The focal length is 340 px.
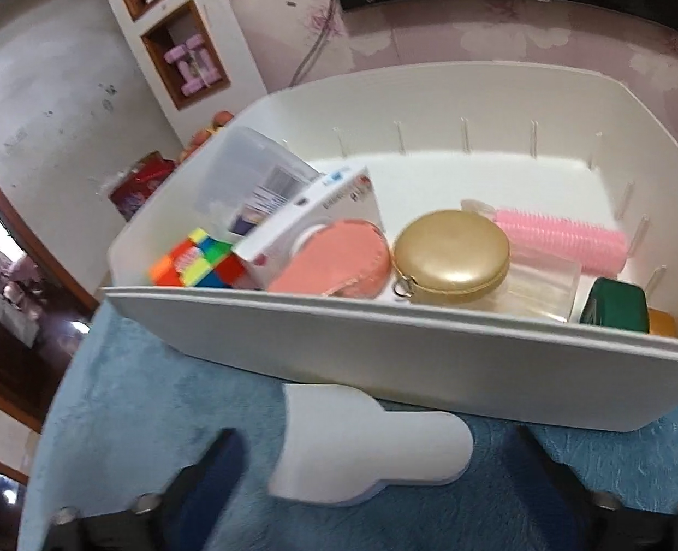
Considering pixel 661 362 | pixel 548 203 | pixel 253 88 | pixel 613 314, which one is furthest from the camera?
pixel 253 88

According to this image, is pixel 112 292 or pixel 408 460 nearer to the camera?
pixel 408 460

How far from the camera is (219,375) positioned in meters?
0.191

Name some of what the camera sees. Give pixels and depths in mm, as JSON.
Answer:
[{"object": "gold round case", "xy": [451, 255], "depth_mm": 138}, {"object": "green box", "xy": [615, 306], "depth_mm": 102}, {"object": "colour cube", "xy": [194, 264], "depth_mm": 183}, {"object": "white carton", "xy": [312, 218], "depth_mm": 180}, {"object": "white bin", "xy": [426, 344], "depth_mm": 85}, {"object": "pink ridged roller", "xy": [562, 239], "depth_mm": 153}]

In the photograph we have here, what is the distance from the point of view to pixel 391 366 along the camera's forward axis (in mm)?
107

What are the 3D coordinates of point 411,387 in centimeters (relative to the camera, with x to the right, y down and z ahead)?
(2.7, 4.1, 11.7)

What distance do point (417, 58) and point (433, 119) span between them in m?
0.806

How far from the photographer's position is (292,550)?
110 millimetres

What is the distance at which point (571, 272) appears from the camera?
14.2 cm

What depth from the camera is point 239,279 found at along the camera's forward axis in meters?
0.187

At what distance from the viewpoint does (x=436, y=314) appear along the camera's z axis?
0.075 m

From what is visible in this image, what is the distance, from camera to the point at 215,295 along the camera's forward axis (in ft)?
0.355

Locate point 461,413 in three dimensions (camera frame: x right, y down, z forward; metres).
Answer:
(0.052, 0.058, 0.130)

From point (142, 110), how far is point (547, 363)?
2671 millimetres

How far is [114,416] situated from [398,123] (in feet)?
1.092

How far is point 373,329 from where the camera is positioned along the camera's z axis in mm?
87

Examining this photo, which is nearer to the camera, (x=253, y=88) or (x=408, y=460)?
(x=408, y=460)

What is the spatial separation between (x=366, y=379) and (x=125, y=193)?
1.097 metres
